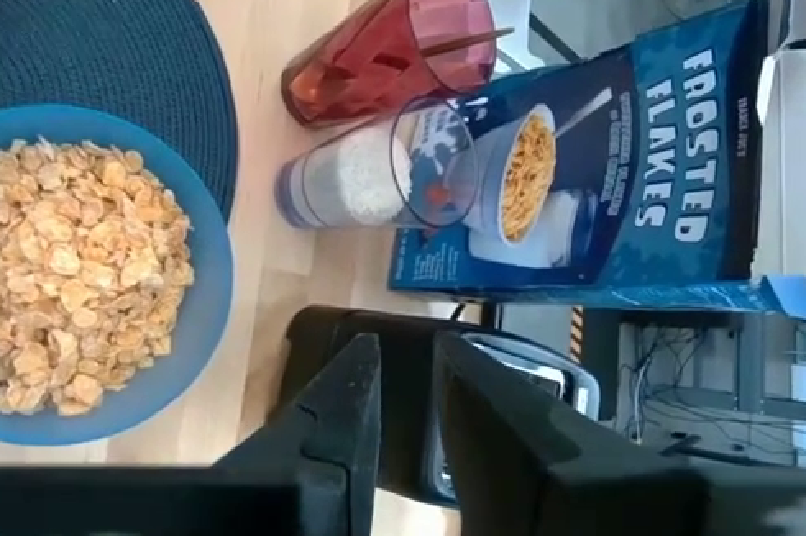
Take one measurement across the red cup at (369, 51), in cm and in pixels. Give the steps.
Physical span ≈ 17.3 cm
Endpoints: (282, 73), (492, 21)
Span in the image = √((492 - 282)² + (73 - 21)²) = 216 px
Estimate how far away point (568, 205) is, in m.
0.406
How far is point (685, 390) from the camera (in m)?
3.348
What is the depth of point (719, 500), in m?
0.037
